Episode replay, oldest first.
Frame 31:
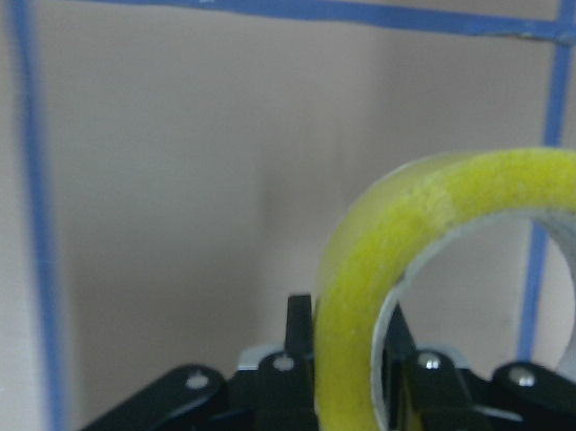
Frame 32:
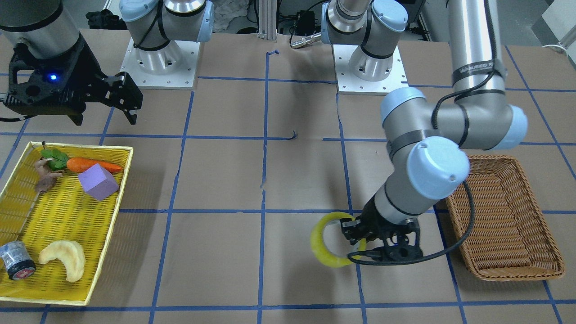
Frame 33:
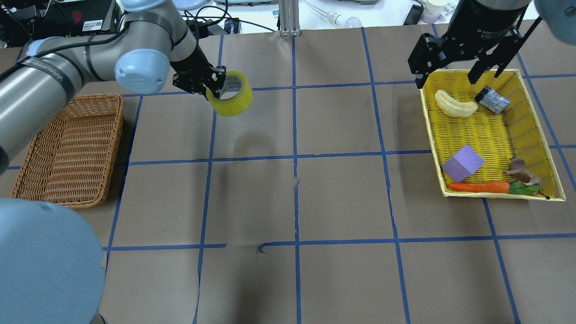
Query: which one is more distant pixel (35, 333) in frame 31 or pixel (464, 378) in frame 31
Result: pixel (35, 333) in frame 31
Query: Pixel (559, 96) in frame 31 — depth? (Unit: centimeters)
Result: roughly 22.5cm
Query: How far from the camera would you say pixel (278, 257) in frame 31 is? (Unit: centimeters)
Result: roughly 22.8cm
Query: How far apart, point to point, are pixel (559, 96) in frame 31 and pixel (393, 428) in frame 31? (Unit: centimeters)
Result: roughly 18.1cm
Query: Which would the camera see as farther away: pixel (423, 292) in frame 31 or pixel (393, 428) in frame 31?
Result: pixel (423, 292) in frame 31
